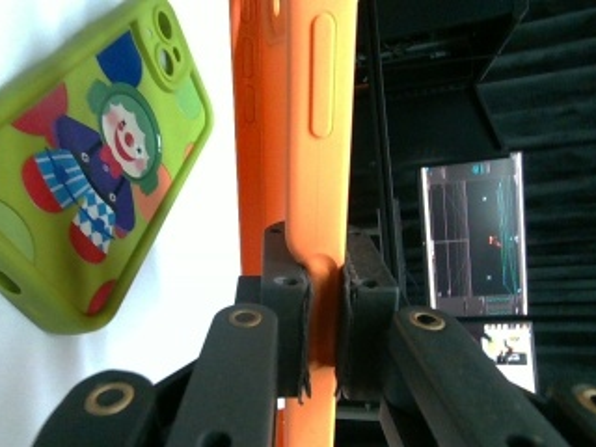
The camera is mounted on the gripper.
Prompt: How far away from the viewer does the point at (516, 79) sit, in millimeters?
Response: roughly 1628 mm

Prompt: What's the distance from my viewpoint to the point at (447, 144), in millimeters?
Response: roughly 1399 mm

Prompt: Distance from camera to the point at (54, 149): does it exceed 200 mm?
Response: no

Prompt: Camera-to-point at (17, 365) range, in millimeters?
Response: roughly 116 mm

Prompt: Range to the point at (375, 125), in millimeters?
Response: roughly 1074 mm

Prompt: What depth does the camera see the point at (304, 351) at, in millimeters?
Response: roughly 76 mm

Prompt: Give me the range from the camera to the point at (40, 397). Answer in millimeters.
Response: roughly 123 mm

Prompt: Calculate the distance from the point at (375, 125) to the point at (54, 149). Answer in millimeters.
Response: roughly 1018 mm

